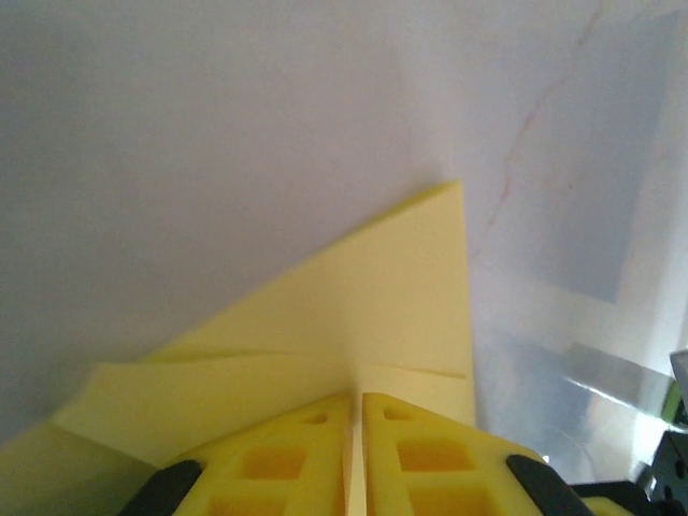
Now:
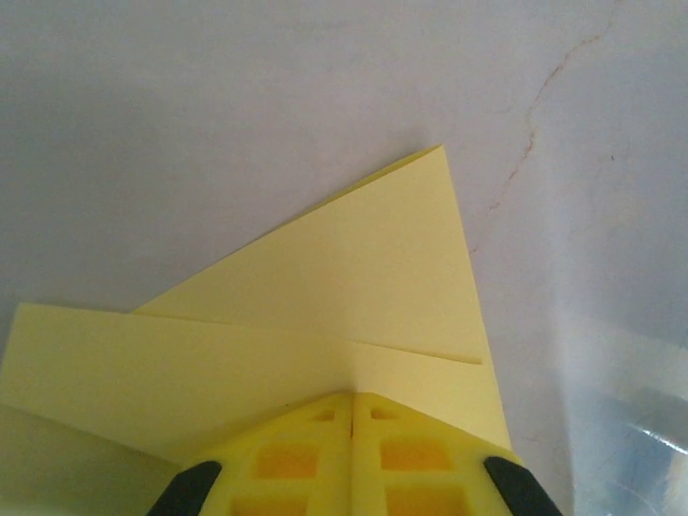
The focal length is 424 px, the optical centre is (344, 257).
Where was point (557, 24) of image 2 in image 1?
[528, 74]
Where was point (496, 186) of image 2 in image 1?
[473, 237]
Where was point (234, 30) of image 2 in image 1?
[230, 150]
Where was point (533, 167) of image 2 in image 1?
[504, 211]
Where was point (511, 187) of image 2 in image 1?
[485, 235]
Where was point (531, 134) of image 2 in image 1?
[503, 182]
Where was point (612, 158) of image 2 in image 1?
[568, 185]
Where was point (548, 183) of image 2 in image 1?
[517, 222]
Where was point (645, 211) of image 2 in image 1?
[593, 224]
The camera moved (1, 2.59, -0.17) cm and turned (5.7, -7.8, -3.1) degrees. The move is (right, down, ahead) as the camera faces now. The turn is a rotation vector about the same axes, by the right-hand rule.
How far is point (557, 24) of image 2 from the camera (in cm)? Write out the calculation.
Same point in image 1: (528, 74)
Lens distortion: small
Without the rotation = (528, 74) rotated by (-5.7, 7.8, 3.1) degrees = (602, 123)
Shift in y = 123 - 24 = 99 px
Pixels from centre = 123 - 257 = -134 px
Depth = (focal length * move down - pixels from centre * move ahead) / shift = (424 * 2.59 - (-134) * (-0.17)) / 99 = (1098.16 - 22.78) / 99 = 1075.38 / 99 = 10.9 cm
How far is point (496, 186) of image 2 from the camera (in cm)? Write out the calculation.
Same point in image 1: (473, 237)
Lens distortion: small
Without the rotation = (473, 237) rotated by (-5.7, 7.8, 3.1) degrees = (539, 288)
Shift in y = 288 - 186 = 102 px
Pixels from centre = 288 - 257 = 31 px
Depth = (focal length * move down - pixels from centre * move ahead) / shift = (424 * 2.59 - 31 * (-0.17)) / 102 = (1098.16 - (-5.27)) / 102 = 1103.43 / 102 = 10.8 cm
